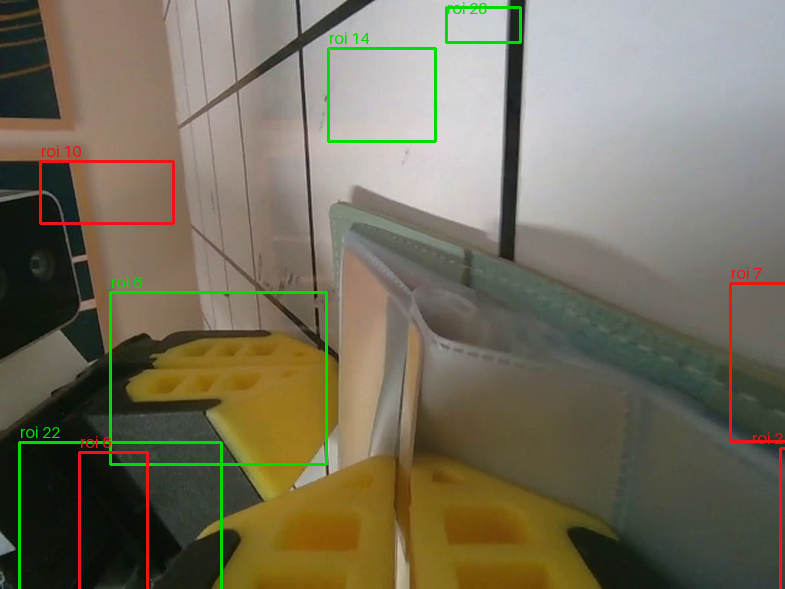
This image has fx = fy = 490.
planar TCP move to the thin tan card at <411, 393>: right 0.1cm / up 2.3cm
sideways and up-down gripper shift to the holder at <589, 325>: right 2.5cm / up 4.0cm
